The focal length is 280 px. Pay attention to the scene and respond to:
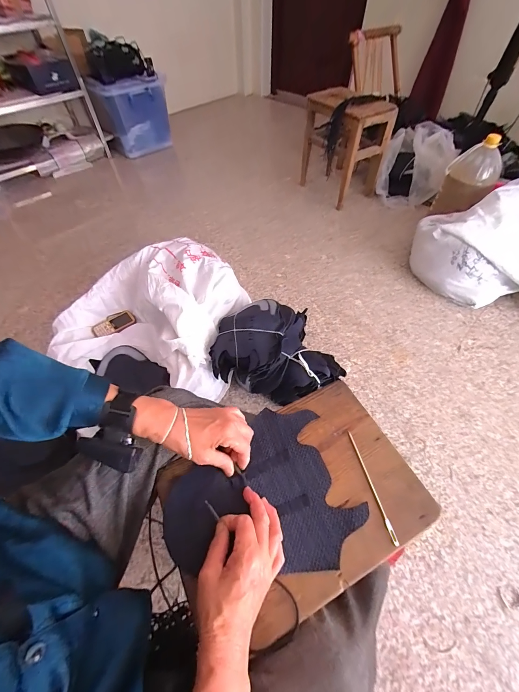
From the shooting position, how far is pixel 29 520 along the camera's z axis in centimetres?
34.6

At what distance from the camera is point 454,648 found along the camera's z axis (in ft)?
1.951

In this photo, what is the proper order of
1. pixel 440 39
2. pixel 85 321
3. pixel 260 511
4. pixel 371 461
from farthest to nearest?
pixel 440 39, pixel 85 321, pixel 371 461, pixel 260 511

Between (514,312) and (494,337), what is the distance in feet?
0.598

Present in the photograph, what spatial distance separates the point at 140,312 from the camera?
91.6 centimetres

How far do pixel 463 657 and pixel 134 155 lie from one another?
8.190 feet

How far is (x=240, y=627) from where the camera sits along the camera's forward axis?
0.271m

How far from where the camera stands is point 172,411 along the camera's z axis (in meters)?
0.366

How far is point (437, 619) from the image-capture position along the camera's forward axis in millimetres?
619

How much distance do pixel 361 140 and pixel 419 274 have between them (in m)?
0.687

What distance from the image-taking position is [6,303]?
121.3 cm

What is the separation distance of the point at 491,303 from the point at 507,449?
594mm

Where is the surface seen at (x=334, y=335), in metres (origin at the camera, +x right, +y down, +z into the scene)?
(0.278, -0.040, 1.060)

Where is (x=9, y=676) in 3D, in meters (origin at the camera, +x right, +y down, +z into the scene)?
(-0.158, 0.208, 0.179)

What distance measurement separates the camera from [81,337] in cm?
86.3

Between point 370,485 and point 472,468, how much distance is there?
2.024 ft

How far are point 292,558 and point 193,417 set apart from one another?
213 millimetres

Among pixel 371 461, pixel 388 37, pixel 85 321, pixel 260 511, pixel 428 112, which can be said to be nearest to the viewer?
pixel 260 511

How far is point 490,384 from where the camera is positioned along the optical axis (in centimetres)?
94.9

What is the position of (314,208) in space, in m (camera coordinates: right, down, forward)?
(0.288, -0.712, 1.479)

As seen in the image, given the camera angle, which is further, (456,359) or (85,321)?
(456,359)

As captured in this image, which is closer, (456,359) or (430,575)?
(430,575)
